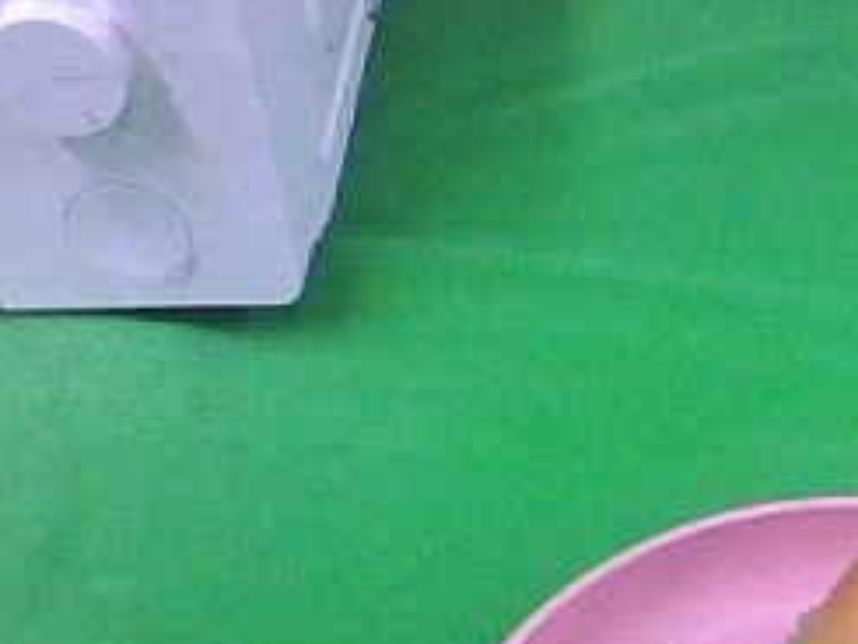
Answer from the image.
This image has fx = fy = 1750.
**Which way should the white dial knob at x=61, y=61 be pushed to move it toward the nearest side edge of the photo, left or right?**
Left.

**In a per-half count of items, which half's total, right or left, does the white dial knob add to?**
Left.

